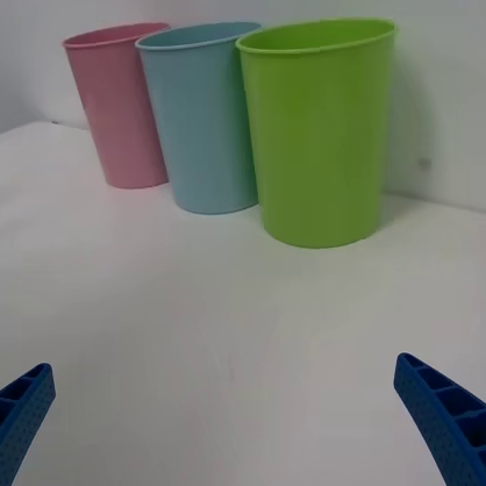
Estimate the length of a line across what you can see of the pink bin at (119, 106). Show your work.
True size ~ 26.2 cm
Edges: (116, 27), (116, 187)
Size in pixels = 187 - 27 = 160 px
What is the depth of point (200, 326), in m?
0.448
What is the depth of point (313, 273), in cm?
49.6
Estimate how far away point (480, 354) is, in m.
0.377
